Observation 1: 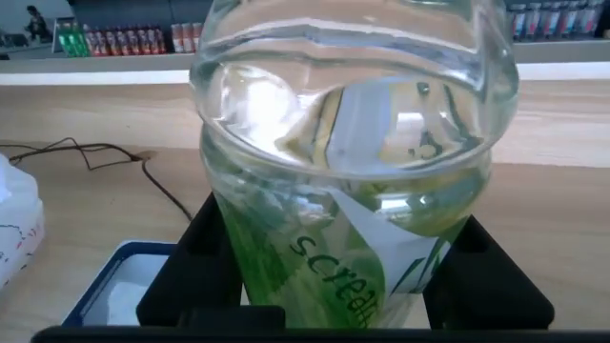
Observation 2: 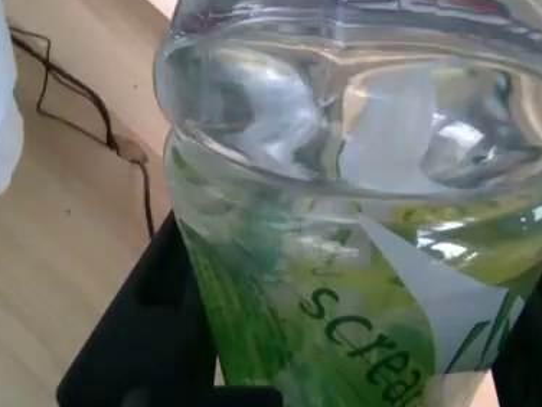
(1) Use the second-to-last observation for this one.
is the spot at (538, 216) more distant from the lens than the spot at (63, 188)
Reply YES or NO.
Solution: NO
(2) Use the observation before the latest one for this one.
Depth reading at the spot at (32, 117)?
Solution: 62.4 centimeters
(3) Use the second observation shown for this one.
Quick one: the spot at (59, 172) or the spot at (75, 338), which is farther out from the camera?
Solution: the spot at (59, 172)
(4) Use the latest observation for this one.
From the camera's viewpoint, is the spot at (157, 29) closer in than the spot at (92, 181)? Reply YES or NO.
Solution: NO
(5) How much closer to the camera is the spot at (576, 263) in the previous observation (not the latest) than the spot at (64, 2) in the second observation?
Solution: 22.1 centimeters
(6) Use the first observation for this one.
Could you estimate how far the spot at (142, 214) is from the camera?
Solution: 39.4 centimeters
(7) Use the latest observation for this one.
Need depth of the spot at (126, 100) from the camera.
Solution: 50.6 centimeters
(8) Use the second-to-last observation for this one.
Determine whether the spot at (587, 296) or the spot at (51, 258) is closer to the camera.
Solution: the spot at (587, 296)
